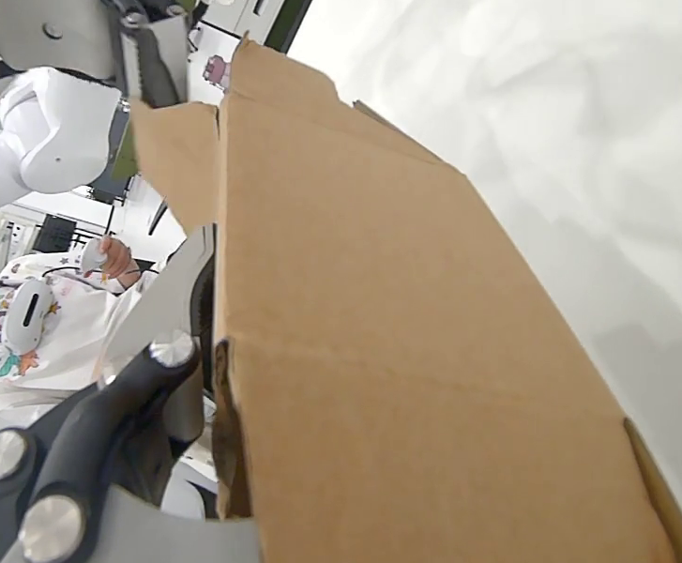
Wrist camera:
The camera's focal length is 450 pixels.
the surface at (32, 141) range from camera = 15.1 inches
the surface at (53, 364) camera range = 33.0 inches
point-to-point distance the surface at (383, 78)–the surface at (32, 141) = 13.7 inches
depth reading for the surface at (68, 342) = 33.9 inches
